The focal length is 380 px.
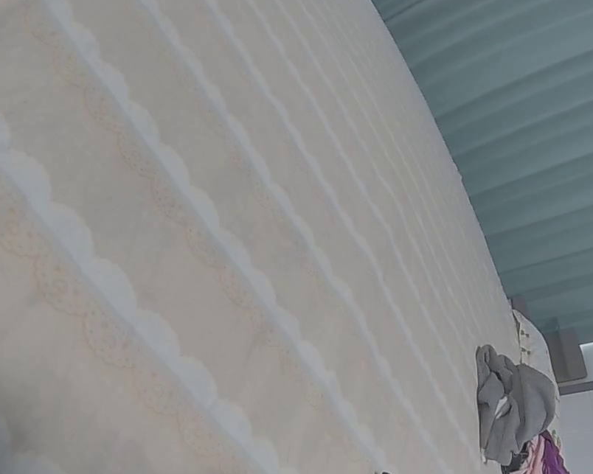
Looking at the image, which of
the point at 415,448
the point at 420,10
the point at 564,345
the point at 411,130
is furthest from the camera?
the point at 564,345

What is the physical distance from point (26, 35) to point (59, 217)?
10.1 centimetres

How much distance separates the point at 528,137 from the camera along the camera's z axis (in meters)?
1.420

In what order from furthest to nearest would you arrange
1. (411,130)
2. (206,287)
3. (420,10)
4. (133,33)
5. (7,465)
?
(420,10) > (411,130) > (133,33) > (206,287) > (7,465)

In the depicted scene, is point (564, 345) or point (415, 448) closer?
point (415, 448)

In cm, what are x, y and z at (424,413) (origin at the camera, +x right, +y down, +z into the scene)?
(13.7, 17.9, 35.9)

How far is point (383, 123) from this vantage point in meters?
0.603

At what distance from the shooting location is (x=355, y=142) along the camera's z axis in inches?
17.88

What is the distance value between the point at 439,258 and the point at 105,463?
587 mm

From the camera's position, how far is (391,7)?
1.414 meters

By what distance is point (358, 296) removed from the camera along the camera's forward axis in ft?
1.053

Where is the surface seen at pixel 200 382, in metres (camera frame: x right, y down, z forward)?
(-0.045, 0.066, 0.165)

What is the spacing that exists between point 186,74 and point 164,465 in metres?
0.232

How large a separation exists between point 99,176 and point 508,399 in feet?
2.179

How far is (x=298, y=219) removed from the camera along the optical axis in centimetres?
28.9

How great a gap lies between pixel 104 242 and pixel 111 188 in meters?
0.029

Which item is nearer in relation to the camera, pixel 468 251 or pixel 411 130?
pixel 411 130

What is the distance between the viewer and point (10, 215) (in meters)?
0.127

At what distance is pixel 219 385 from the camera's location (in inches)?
6.80

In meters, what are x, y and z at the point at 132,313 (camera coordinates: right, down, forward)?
(-0.070, 0.030, 0.153)

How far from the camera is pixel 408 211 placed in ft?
1.759

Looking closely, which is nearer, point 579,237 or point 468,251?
point 468,251

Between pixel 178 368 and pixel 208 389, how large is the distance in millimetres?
19
